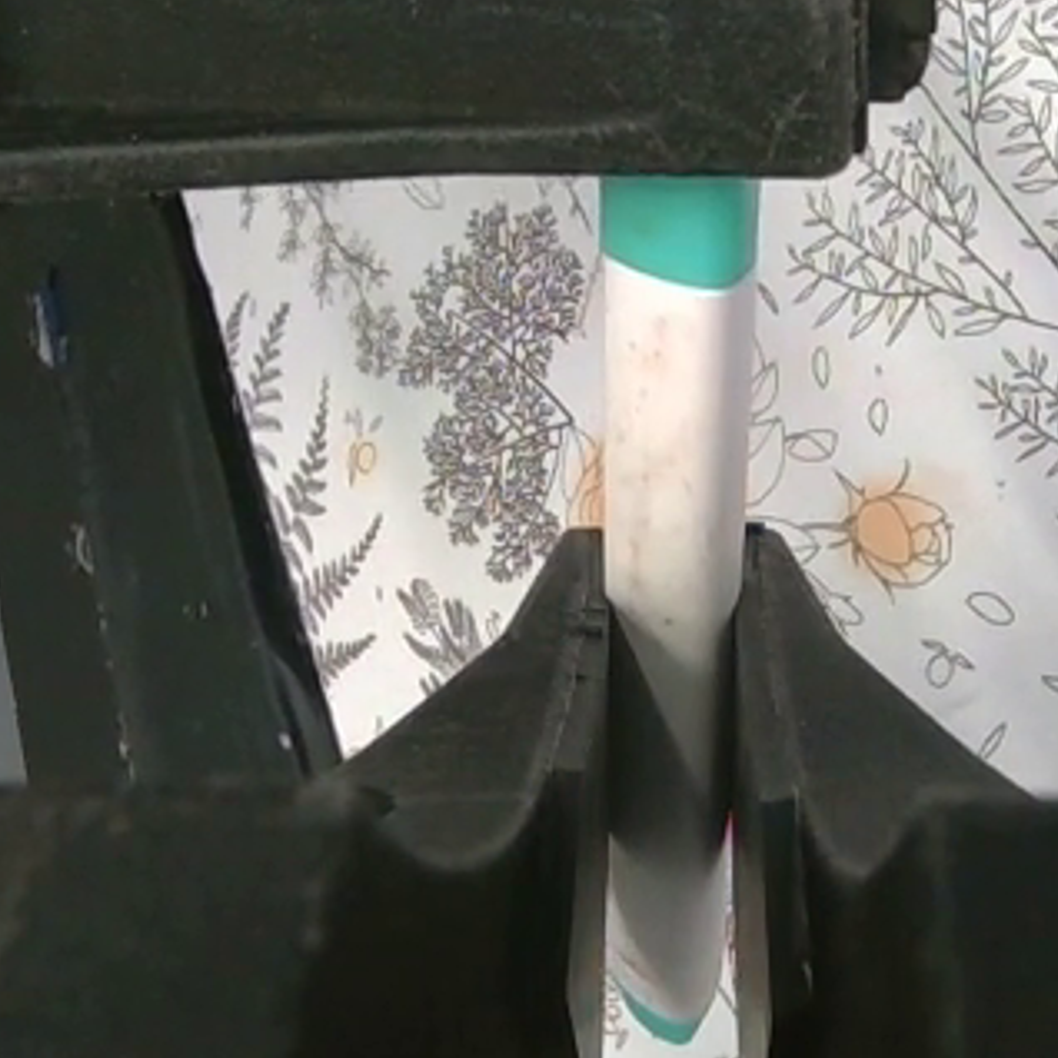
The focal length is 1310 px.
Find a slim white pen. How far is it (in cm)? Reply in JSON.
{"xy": [680, 237], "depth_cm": 10.0}
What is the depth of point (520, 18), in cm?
8.8
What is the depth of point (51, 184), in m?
0.095
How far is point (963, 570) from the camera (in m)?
0.219
